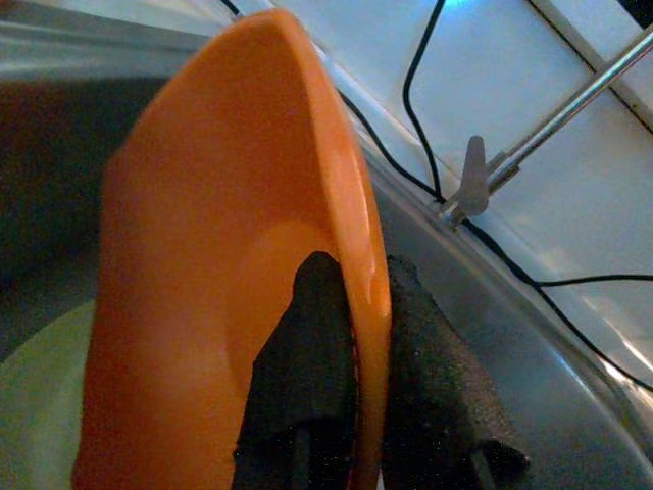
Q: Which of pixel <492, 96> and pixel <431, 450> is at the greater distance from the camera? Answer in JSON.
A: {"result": "pixel <492, 96>"}
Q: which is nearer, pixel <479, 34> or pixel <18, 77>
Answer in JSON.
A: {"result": "pixel <18, 77>"}
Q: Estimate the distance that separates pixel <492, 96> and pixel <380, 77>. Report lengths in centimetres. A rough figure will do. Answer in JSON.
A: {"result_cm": 12}
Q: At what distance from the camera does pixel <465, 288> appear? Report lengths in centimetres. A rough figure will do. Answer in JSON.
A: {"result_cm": 41}
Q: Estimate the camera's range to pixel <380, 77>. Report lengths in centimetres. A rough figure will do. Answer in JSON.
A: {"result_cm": 43}
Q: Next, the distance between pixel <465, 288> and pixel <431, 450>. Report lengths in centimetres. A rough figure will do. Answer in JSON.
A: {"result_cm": 37}
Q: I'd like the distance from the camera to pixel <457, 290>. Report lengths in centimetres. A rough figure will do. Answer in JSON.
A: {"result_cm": 41}
